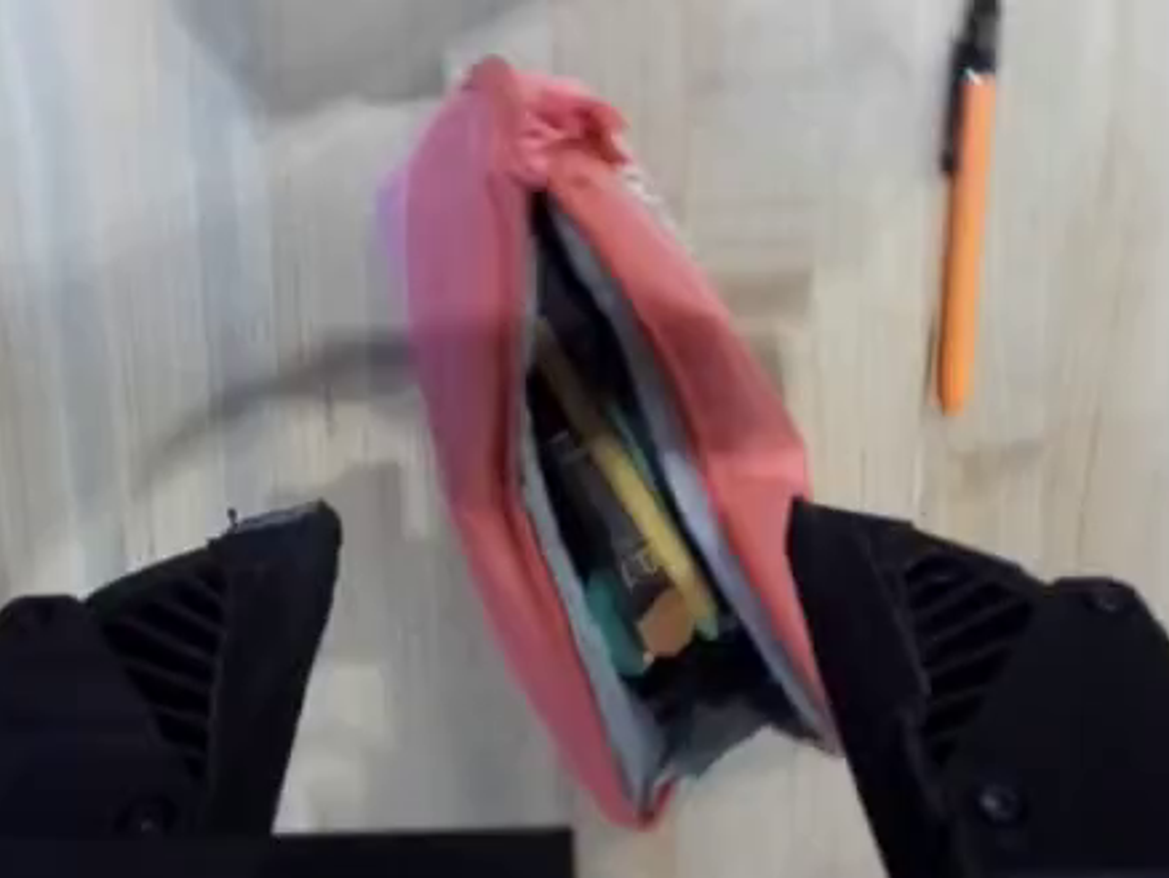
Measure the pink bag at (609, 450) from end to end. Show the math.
Physical size ≈ 21.7 cm
Edges: (452, 94), (736, 738)
Size in the image = √((736 - 452)² + (738 - 94)²) = 704 px
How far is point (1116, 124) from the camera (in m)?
0.34
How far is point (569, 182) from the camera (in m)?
0.24
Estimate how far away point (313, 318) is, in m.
0.33
